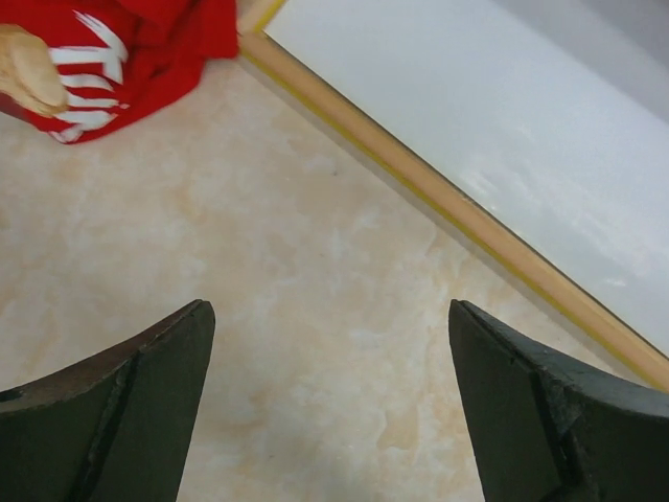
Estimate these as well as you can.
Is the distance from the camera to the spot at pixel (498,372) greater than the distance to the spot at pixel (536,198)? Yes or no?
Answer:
No
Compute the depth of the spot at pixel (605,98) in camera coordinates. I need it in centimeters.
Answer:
The camera is 33 cm from the spot at pixel (605,98).
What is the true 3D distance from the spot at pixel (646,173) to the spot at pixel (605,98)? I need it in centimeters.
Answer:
Roughly 6 cm in a straight line.
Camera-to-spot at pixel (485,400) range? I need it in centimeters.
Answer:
11 cm or so.
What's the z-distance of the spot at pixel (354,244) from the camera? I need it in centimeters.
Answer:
Depth: 35 cm.
